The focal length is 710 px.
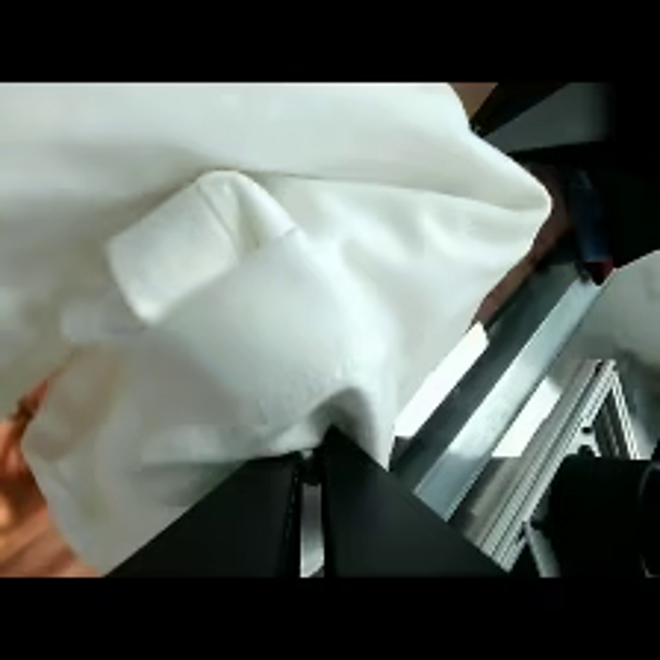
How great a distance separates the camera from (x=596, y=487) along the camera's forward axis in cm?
56.4

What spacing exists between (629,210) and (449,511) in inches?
13.48

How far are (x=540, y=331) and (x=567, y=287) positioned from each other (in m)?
0.073

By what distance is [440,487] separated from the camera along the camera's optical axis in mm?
501

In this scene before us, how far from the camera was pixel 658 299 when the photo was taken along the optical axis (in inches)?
34.75

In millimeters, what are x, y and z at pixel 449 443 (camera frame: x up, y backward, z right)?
(-74, -512, 102)

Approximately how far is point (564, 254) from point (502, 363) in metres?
0.159

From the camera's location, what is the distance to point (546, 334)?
631 mm

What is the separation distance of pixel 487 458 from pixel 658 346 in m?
0.448

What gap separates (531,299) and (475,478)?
0.594 ft

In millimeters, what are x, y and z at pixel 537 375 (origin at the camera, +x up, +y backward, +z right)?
(-30, -619, 201)

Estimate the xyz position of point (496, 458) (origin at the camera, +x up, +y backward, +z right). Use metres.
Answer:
(-0.094, -0.567, 0.151)

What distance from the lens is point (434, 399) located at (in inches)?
20.13

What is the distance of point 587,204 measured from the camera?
2.190 feet

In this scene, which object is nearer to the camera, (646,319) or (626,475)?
(626,475)

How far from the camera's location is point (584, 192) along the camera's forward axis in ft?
2.192

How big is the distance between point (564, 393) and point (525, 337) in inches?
3.53

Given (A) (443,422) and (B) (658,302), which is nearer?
(A) (443,422)

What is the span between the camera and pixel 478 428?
0.541 meters

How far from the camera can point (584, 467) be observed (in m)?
0.584
